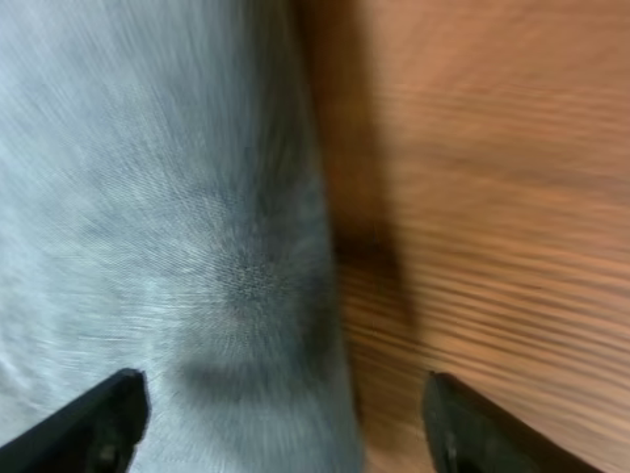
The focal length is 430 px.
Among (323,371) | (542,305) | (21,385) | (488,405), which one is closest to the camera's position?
(488,405)

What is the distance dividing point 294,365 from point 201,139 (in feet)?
0.221

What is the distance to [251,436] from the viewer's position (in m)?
0.131

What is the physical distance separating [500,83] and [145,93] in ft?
0.292

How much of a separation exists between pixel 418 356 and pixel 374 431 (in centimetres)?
2.9

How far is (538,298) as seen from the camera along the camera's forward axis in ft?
0.316

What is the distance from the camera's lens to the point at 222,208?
113mm

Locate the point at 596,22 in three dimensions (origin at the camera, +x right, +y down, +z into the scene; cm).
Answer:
(5.1, -3.9, 8.0)

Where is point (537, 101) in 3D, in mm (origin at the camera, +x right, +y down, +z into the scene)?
(44, -27, 87)

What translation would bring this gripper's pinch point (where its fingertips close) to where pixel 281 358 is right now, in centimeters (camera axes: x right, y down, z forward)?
(-0.3, 0.0, 2.6)

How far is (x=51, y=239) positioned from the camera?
15.0cm

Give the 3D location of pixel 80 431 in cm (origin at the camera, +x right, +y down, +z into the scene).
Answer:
(-3.7, 3.1, 6.4)

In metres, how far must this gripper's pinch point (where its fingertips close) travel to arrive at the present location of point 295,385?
0.029

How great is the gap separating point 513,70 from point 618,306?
52 millimetres

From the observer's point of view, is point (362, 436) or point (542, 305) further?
point (362, 436)

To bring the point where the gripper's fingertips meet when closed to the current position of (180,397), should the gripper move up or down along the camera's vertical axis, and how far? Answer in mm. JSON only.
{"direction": "down", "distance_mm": 19}

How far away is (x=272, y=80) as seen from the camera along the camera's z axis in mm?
101

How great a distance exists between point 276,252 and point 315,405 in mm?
47

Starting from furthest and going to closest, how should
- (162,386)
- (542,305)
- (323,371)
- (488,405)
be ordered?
1. (162,386)
2. (323,371)
3. (542,305)
4. (488,405)

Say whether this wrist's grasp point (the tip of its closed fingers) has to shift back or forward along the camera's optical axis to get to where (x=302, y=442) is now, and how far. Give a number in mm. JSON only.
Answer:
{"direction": "forward", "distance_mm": 33}

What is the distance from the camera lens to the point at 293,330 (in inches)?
4.64

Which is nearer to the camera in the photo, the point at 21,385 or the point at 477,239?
the point at 477,239

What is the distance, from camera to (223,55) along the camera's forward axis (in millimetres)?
102

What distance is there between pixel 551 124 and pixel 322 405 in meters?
0.091

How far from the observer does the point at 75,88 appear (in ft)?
0.411

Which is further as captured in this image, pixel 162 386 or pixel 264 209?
pixel 162 386

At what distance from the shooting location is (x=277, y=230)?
111mm
